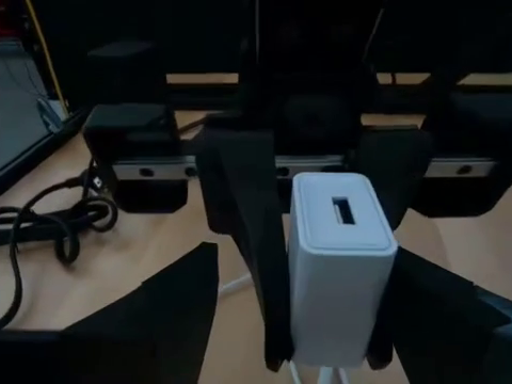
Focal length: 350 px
In the camera picture, the vertical way to aim at the small white charger block at pixel (344, 243) is up.
To line the gripper up with the small white charger block at pixel (344, 243), it needs to move 0.010 m to the right.
From the viewpoint of this photo, the small white charger block at pixel (344, 243) is 0.081 m away.
